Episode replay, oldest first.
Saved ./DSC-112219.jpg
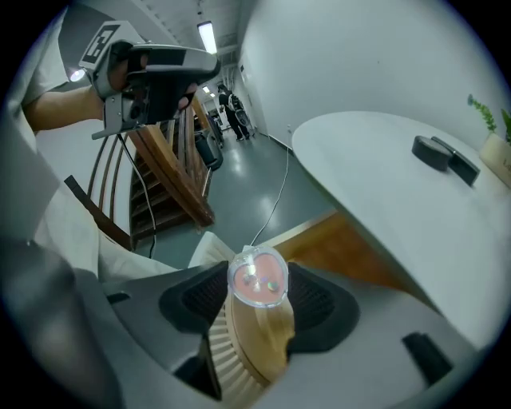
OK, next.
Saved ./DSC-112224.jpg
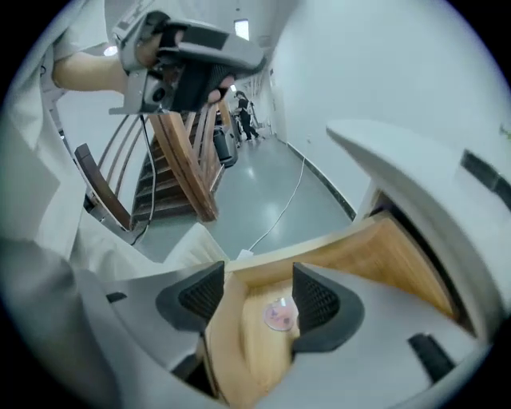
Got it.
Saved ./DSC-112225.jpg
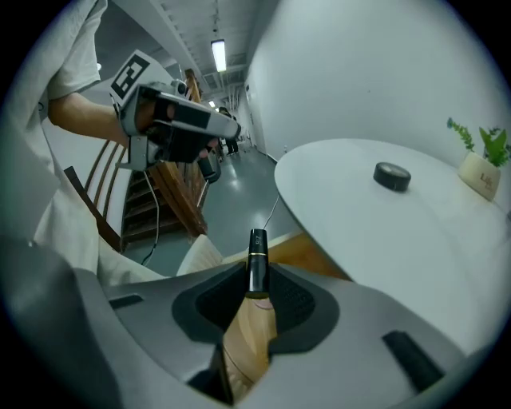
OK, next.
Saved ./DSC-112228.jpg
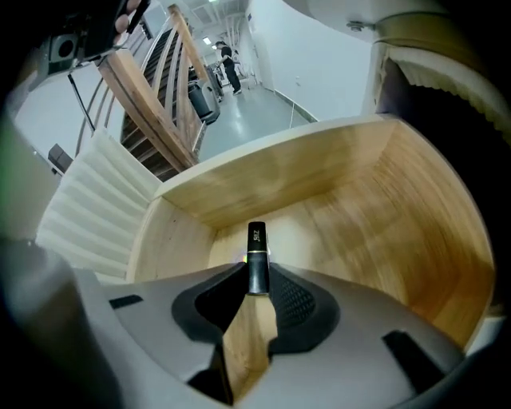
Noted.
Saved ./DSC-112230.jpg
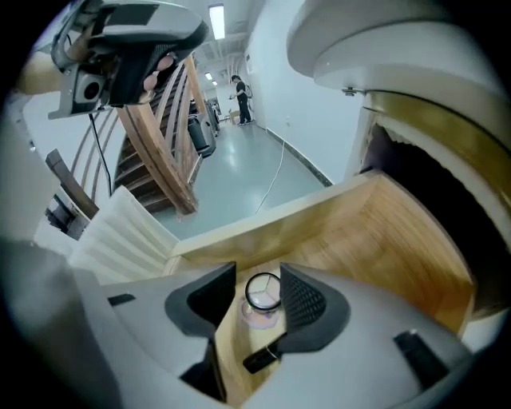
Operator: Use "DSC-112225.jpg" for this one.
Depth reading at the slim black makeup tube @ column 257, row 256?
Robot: Approx. 11.0 cm.
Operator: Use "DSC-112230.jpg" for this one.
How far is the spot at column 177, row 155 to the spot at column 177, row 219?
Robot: Approx. 66.8 cm.
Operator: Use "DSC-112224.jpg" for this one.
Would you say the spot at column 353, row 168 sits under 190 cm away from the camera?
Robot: Yes.
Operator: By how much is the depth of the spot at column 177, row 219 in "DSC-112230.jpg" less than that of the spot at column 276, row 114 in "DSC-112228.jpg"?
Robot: 40.6 cm.
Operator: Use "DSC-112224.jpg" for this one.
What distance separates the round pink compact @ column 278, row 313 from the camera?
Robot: Approx. 16.3 cm.
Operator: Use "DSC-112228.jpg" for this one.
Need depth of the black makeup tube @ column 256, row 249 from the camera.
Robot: Approx. 11.0 cm.
